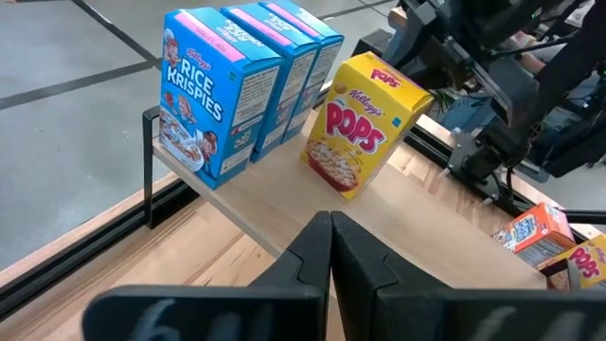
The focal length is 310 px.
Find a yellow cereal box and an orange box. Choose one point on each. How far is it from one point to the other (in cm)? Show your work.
Yellow cereal box: pixel (375, 104), depth: about 25.1 cm
Orange box: pixel (535, 236), depth: about 48.5 cm
Gap across the image: about 34.8 cm
Depth gap = 48.5 - 25.1 = 23.4 cm
Straight-line distance = sqrt(gap across the image^2 + depth gap^2) = sqrt(34.8^2 + 23.4^2) = 41.9 cm
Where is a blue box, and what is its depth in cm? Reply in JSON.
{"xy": [299, 18], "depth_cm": 26.9}
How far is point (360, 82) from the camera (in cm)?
25.0
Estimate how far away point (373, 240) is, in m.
0.08
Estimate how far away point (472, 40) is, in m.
0.25
